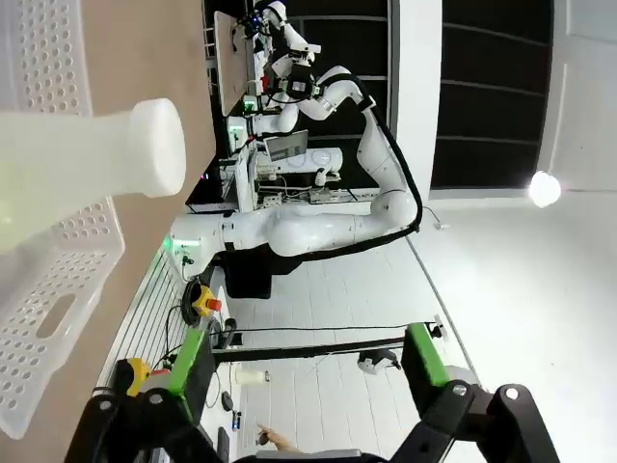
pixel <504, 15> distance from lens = 3.72 metres
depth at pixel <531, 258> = 3.86 metres
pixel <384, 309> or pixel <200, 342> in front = pixel <200, 342>
